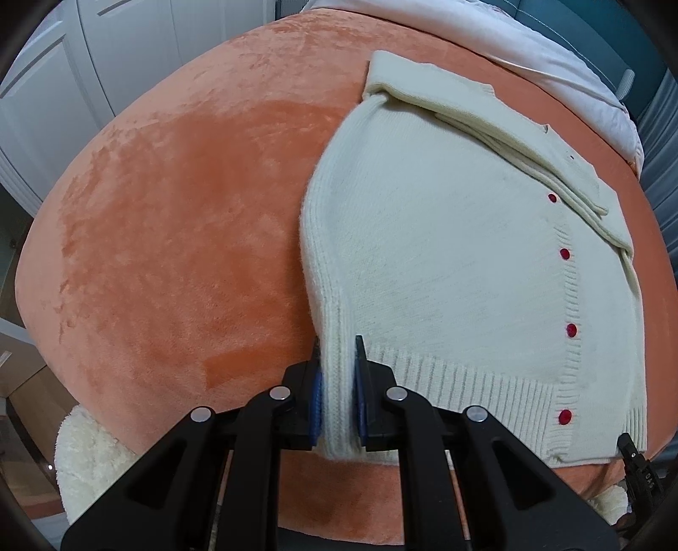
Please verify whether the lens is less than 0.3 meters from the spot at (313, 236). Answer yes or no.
Yes.
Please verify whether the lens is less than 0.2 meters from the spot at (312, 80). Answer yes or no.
No.
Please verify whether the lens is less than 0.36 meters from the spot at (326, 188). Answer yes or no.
Yes.
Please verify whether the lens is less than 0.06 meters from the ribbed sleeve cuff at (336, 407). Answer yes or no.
No.
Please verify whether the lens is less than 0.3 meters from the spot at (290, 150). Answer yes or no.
Yes.
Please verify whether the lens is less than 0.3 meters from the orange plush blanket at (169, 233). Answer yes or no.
Yes.
